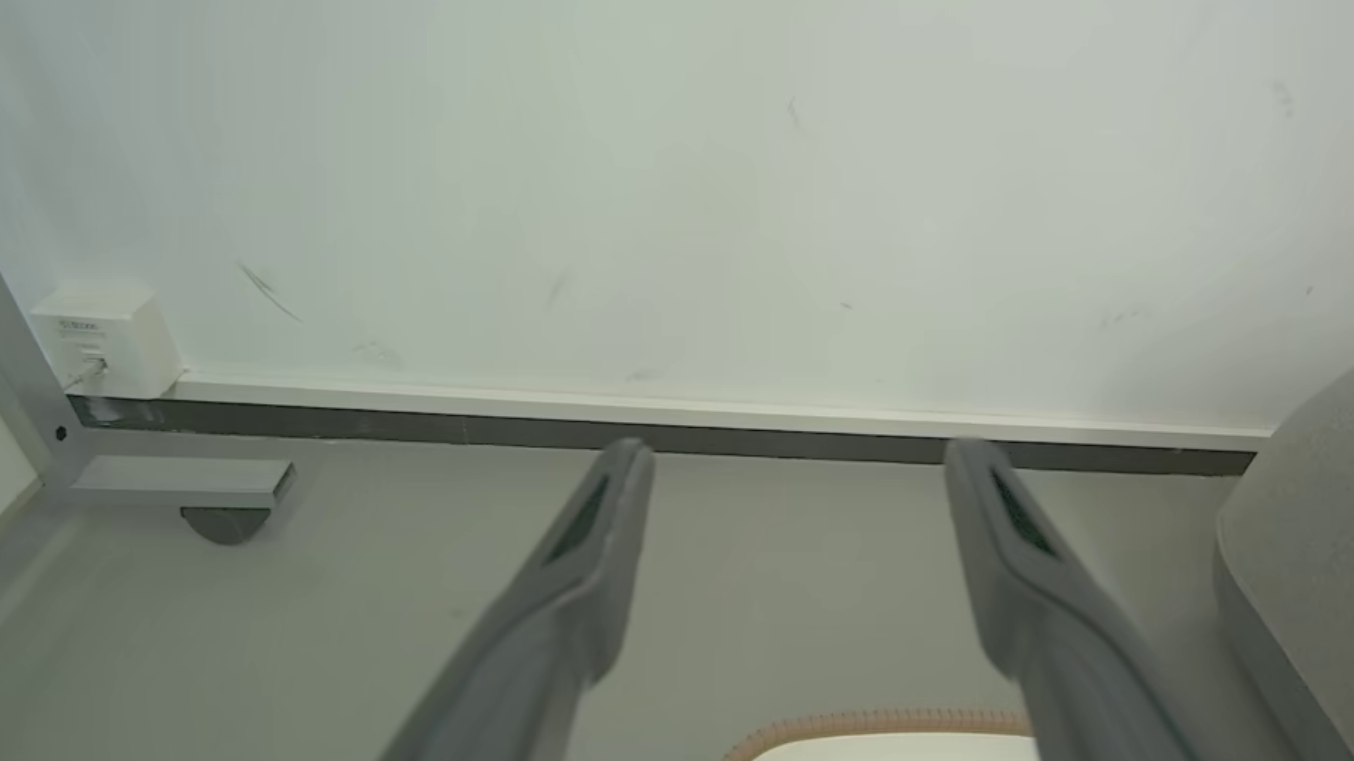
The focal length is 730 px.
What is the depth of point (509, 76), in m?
0.588
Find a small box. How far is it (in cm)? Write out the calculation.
Position in the image: (94, 321)
Edges: (106, 285), (106, 396)
Size in the image = 396 - 285 = 111 px
Actual size ≈ 10.7 cm
Distance from the camera = focal length * actual size / size in the image = 730 * 10.7 / 111 = 70.4 cm
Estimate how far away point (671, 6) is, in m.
0.566
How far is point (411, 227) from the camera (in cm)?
65.8
